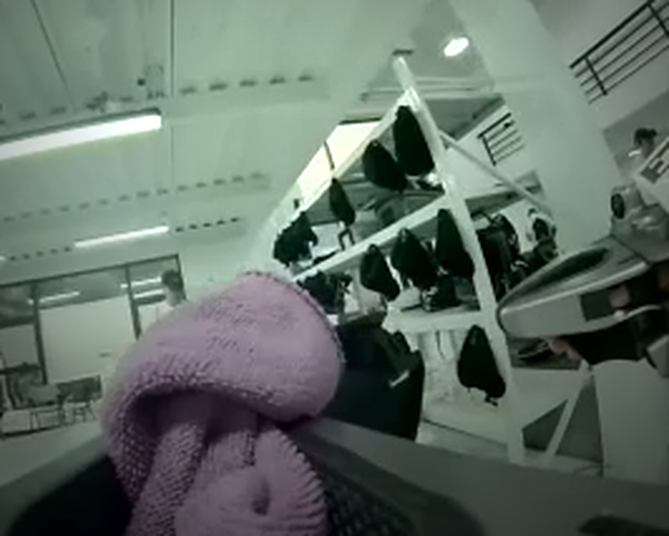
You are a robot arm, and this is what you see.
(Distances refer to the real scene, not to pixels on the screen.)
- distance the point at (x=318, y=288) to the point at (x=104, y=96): 178 centimetres
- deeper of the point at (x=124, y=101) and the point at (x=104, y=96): the point at (x=124, y=101)
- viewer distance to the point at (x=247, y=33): 209 centimetres
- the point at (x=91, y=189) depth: 328 centimetres
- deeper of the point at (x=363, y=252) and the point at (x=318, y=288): the point at (x=318, y=288)
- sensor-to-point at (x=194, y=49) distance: 203 centimetres
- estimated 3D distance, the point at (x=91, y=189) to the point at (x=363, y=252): 297 centimetres
